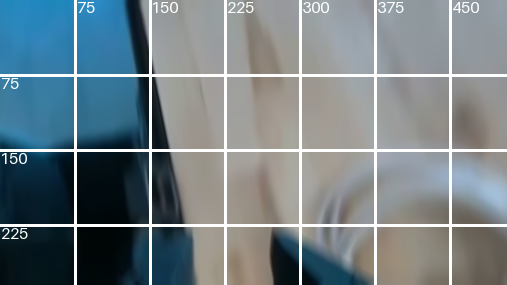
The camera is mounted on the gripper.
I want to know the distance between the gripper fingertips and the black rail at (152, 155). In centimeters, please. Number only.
24.8

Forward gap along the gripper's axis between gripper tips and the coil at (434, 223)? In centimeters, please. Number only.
13.0

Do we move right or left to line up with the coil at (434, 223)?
right

